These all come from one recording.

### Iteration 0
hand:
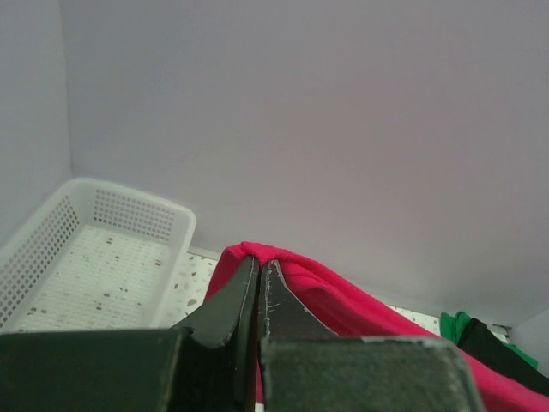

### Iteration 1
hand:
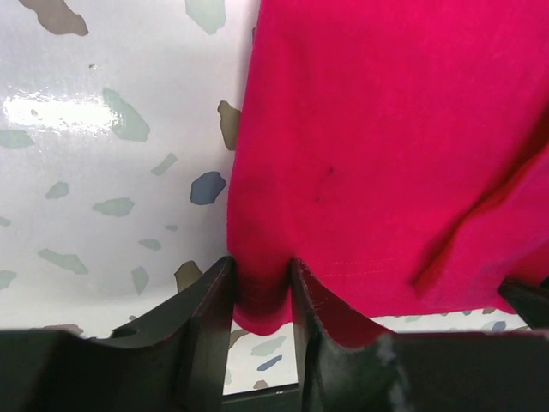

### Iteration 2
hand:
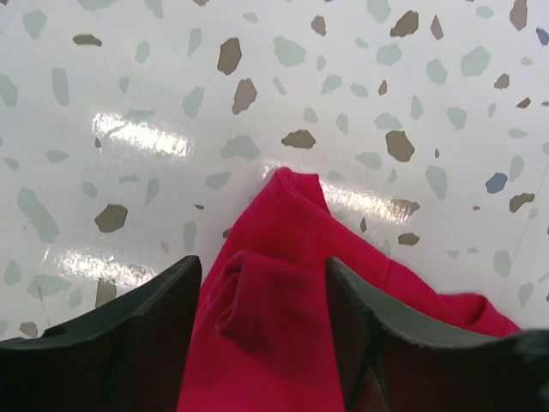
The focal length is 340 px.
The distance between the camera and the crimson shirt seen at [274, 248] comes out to 17.2 cm.
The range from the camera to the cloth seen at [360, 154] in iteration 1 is 13.6 cm.
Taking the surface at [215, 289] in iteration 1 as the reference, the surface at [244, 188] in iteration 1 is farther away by 2.4 cm.
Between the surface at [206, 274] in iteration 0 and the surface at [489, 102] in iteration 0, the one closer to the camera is the surface at [489, 102] in iteration 0.
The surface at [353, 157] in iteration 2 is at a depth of 20.1 cm.
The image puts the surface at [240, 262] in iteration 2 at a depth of 15.1 cm.
